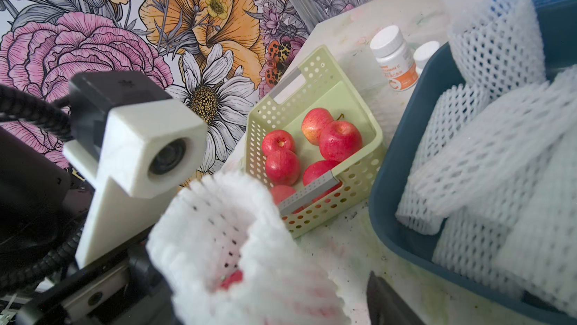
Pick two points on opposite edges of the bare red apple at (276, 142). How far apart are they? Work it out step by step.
Actual span ≈ 5.9 cm
Edges: (262, 144), (293, 140)
Span in the image = sqrt((293 - 262)^2 + (144 - 140)^2) = 31 px
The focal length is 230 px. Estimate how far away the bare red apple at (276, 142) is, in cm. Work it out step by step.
Distance = focal length * actual span / span in the image = 230 * 5.9 / 31 = 43.8 cm
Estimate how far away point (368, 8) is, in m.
0.585
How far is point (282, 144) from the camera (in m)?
0.433
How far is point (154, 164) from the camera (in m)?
0.092
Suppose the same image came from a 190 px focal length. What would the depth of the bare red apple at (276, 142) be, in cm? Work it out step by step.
Distance = focal length * actual span / span in the image = 190 * 5.9 / 31 = 36.2 cm
